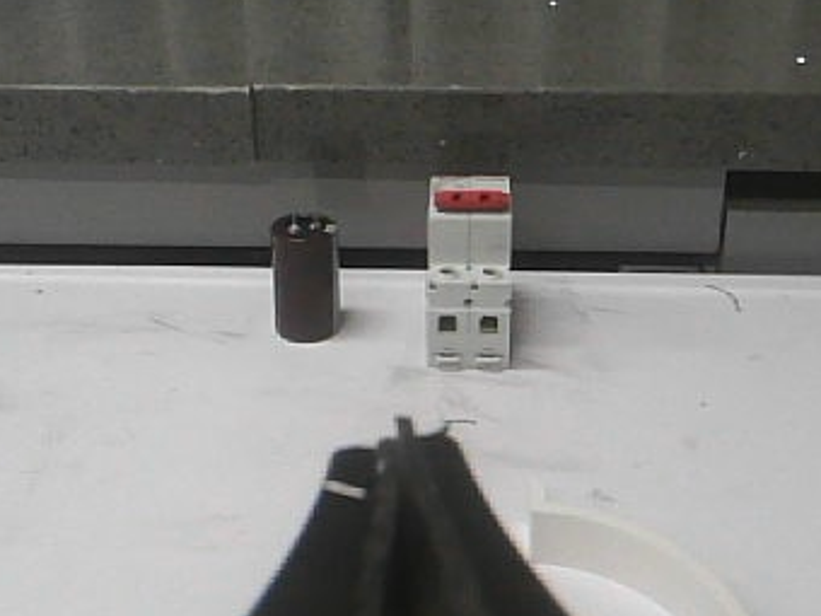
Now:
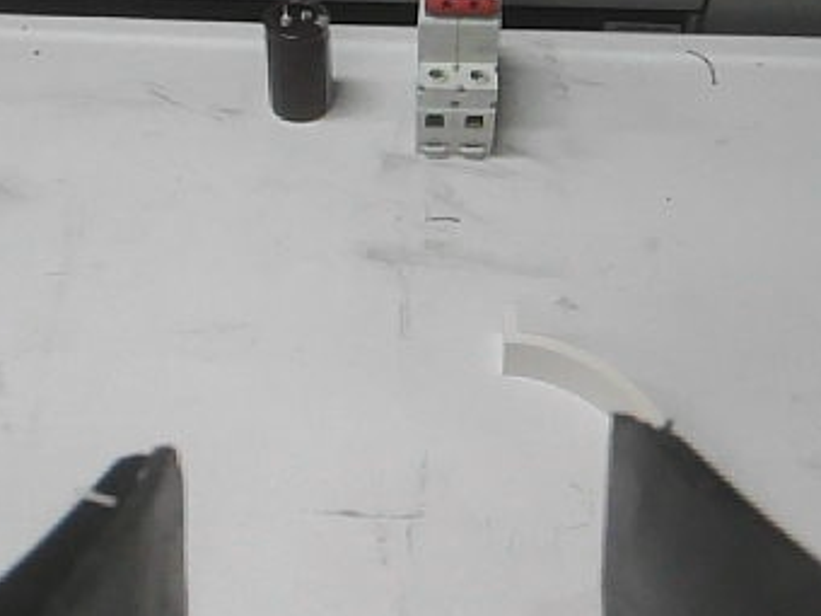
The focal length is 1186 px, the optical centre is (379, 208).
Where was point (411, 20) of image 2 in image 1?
[422, 256]
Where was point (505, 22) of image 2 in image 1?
[518, 263]
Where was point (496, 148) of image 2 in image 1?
[513, 361]
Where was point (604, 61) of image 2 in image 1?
[622, 294]
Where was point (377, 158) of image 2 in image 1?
[387, 370]
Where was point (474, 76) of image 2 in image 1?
[487, 273]
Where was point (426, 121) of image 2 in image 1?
[438, 325]
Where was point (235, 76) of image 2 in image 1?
[241, 307]
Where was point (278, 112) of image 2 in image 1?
[283, 333]
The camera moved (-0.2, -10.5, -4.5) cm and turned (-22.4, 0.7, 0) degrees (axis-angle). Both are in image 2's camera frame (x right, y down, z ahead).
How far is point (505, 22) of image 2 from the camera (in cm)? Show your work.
Match in image 1: (518, 263)
Lens distortion: small
Without the rotation = (518, 263) rotated by (22.4, -0.7, 0) degrees = (511, -217)
Disparity in y = -217 - 22 = -239 px
Pixels from centre = -217 - 208 = -425 px
Depth = (focal length * move down - pixels from centre * move ahead) / disparity = (1186 * (-10.5) - (-425) * (-4.5)) / (-239) = (-12453 - 1912.5) / (-239) = -14365.5 / (-239) = 60.1 cm
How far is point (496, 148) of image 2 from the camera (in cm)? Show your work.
Match in image 1: (513, 361)
Lens distortion: small
Without the rotation = (513, 361) rotated by (22.4, -0.7, 0) degrees = (502, -111)
Disparity in y = -111 - 148 = -259 px
Pixels from centre = -111 - 208 = -319 px
Depth = (focal length * move down - pixels from centre * move ahead) / disparity = (1186 * (-10.5) - (-319) * (-4.5)) / (-259) = (-12453 - 1435.5) / (-259) = -13888.5 / (-259) = 53.6 cm
